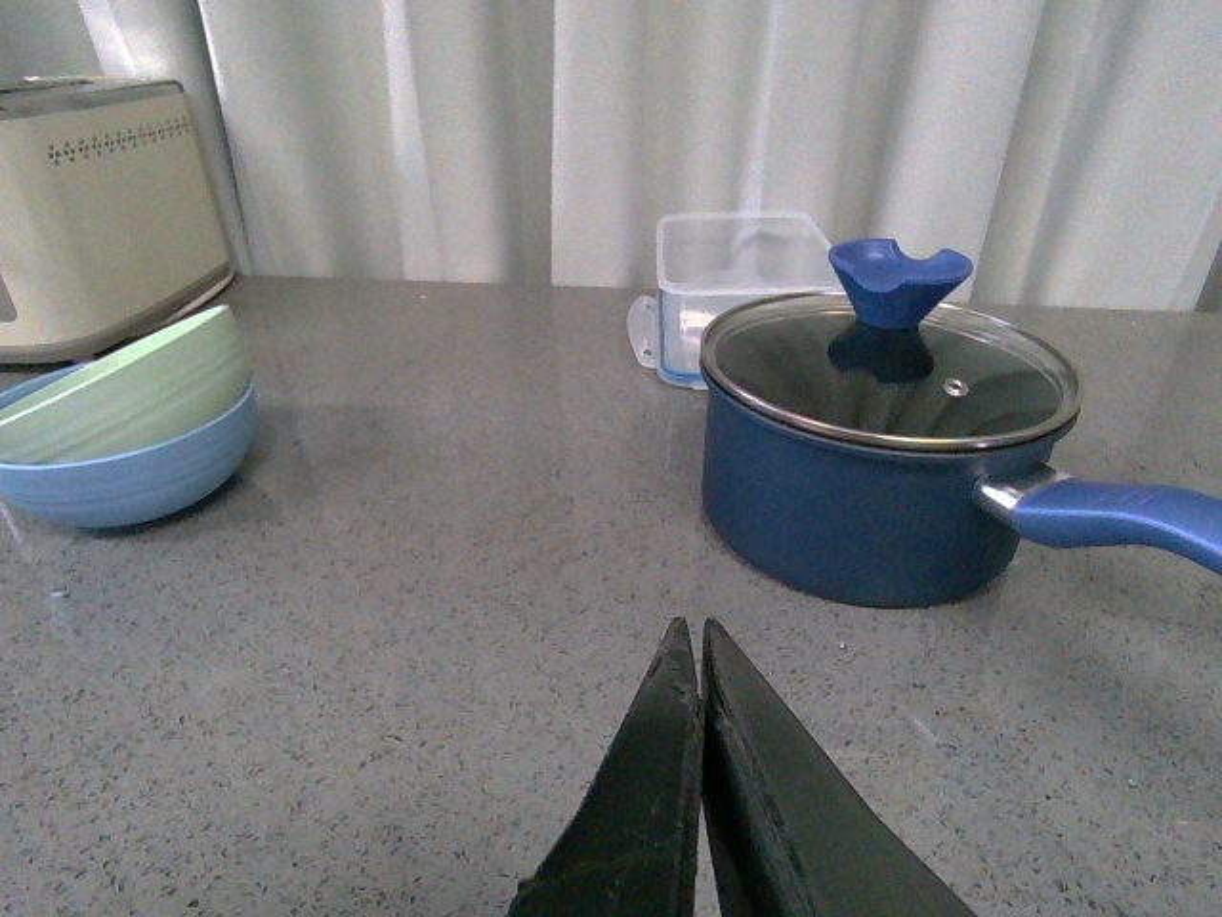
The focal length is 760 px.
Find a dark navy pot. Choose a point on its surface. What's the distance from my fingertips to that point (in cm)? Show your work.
Where the fingertips would meet: at (671, 638), depth ~ 10.0 cm
Dark navy pot: at (883, 449), depth ~ 28.3 cm
Ahead = object depth - fingertip depth = 28.3 - 10.0 = 18.3 cm
Right of the fingertips ~ 9.3 cm
Down from the fingertips ~ -2.9 cm
Total distance = sqrt(ahead**2 + right**2 + down**2) = sqrt(18.3**2 + 9.3**2 + (-2.9)**2) = 20.7 cm
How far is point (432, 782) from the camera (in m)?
0.256
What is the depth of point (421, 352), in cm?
58.9
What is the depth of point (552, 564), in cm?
35.9
